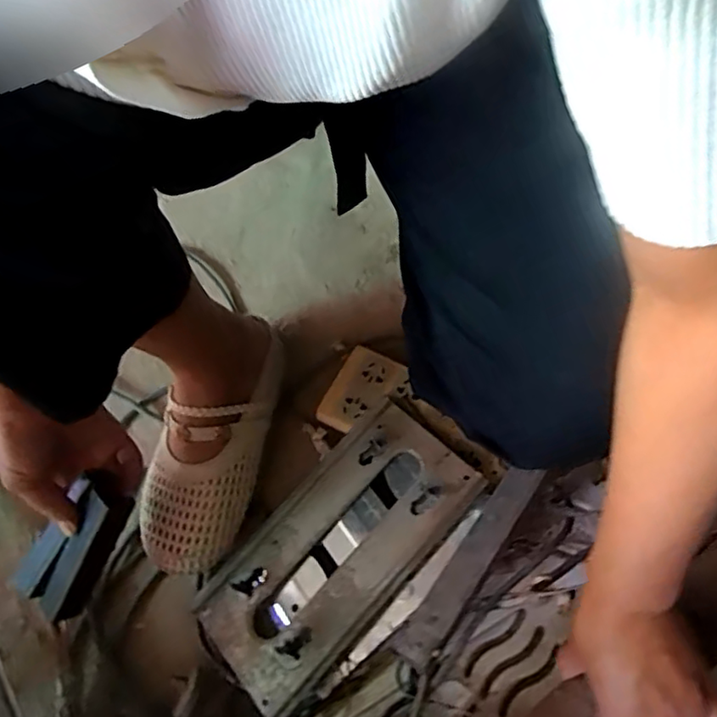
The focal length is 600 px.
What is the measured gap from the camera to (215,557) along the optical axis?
0.551 m

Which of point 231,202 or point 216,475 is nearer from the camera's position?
point 216,475

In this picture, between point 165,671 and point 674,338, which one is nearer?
point 674,338

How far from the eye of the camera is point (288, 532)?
0.555 m

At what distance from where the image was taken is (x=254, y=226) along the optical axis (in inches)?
29.19

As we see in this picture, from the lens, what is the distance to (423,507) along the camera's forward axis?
52.2cm

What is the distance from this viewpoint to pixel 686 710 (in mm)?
348

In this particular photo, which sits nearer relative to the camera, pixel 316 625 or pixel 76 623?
pixel 316 625

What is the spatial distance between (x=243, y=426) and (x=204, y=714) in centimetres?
23.7

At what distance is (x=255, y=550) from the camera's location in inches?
21.80

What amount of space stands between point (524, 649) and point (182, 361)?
38.8cm

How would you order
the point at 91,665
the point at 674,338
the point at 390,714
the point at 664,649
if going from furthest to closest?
the point at 91,665
the point at 390,714
the point at 664,649
the point at 674,338

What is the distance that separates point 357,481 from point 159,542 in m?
0.182

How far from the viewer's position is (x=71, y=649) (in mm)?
548

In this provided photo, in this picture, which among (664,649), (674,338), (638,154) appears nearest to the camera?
(638,154)

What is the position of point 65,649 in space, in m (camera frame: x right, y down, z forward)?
(-0.249, 0.251, 0.543)

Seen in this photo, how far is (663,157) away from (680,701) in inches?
12.96

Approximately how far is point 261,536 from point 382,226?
38.2 cm

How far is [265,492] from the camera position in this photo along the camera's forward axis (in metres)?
0.588

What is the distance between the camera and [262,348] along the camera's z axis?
593 millimetres

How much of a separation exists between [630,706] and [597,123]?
0.343 m

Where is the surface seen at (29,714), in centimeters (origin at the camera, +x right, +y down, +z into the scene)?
(-26.7, 29.1, 51.8)

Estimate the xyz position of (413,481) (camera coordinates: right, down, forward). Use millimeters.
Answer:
(52, 112, 544)
